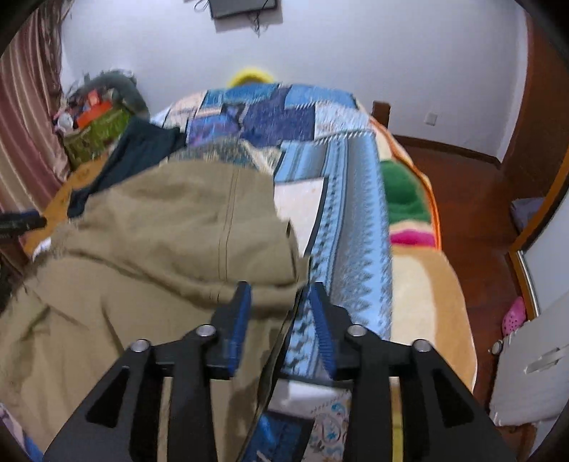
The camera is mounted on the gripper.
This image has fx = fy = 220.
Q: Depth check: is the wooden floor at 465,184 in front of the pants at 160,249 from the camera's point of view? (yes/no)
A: no
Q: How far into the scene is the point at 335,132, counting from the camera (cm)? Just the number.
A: 41.2
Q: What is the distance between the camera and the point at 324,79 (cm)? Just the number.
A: 115.5
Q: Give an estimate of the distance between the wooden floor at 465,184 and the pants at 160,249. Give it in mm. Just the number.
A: 1737
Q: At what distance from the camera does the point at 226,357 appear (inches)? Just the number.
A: 2.5
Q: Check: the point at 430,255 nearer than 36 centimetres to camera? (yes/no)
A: yes
